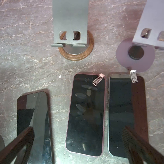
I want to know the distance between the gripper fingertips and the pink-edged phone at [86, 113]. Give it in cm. 9.6 cm
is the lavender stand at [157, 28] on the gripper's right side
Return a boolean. true
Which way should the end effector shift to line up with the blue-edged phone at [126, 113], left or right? right
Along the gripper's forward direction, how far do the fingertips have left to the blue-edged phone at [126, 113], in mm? 70 mm
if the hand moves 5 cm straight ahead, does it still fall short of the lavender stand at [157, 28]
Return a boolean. true
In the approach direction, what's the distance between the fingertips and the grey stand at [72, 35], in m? 0.136 m
